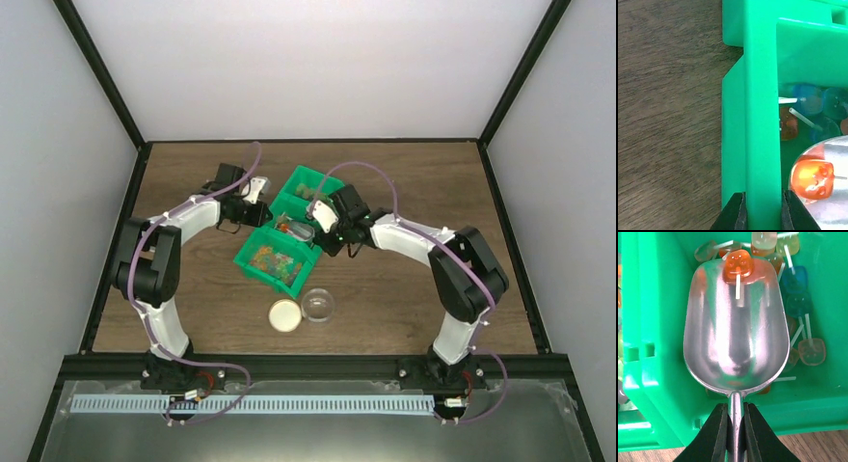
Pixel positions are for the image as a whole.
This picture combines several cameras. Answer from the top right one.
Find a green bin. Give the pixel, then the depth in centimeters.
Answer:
(760, 81), 9.0 centimeters

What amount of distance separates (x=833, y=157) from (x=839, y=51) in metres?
0.053

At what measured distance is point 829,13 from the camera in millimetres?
103

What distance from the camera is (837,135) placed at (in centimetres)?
16.4

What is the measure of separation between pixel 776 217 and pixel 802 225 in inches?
0.80

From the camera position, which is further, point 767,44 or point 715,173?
point 715,173

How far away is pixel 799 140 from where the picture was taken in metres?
0.161

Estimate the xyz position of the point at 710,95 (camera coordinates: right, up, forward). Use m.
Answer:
(-0.013, 0.011, 0.157)

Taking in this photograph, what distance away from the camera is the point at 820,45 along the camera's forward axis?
11.6cm

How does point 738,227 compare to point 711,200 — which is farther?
point 711,200

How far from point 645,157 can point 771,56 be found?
90mm

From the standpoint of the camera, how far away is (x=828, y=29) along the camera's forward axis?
10.2 centimetres

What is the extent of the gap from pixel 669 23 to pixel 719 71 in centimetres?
3.9

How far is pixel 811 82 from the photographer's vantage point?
0.164m

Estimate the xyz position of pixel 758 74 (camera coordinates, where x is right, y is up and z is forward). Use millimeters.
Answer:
(9, 14, 90)

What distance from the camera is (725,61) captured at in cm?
16.2

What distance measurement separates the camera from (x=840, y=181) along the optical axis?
13.0cm

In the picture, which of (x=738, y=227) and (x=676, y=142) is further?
(x=676, y=142)
